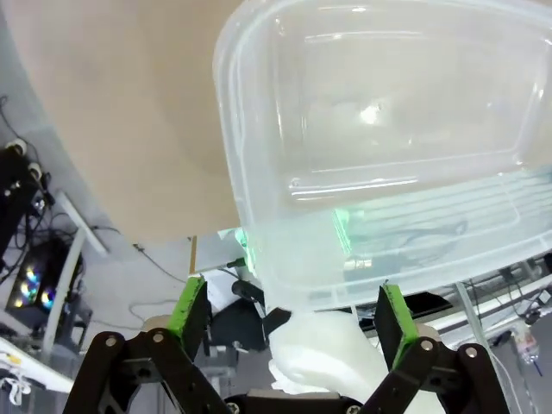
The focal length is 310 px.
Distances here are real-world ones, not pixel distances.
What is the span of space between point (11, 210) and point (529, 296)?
197.2 cm

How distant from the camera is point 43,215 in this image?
1.365m

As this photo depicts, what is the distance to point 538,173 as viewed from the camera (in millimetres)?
285

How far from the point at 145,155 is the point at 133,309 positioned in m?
2.287

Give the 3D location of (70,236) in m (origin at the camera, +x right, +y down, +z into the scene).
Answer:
(-1.203, 0.148, 1.552)

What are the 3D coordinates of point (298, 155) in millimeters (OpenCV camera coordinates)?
(18, -45, 250)

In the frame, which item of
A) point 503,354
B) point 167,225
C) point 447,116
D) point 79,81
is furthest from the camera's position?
point 503,354

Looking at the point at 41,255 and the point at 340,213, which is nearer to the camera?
the point at 340,213

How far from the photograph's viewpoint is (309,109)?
0.726 ft

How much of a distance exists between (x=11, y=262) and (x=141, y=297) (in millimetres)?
976

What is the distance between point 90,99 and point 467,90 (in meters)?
0.298

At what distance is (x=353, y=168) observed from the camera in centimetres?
26.4

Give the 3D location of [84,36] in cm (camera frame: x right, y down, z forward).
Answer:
(-12.9, -11.8, 15.9)

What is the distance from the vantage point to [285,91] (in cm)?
21.0

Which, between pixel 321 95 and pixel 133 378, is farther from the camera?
pixel 321 95

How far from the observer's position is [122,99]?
19.7 centimetres

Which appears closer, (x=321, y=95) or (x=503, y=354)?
(x=321, y=95)

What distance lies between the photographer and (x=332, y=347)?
0.305 m

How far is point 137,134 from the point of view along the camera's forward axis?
0.718ft

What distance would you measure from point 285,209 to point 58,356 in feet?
8.289

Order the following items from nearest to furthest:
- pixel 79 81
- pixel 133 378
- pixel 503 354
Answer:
pixel 133 378 < pixel 79 81 < pixel 503 354

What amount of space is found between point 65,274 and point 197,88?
4.807 feet

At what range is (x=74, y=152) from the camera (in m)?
0.221
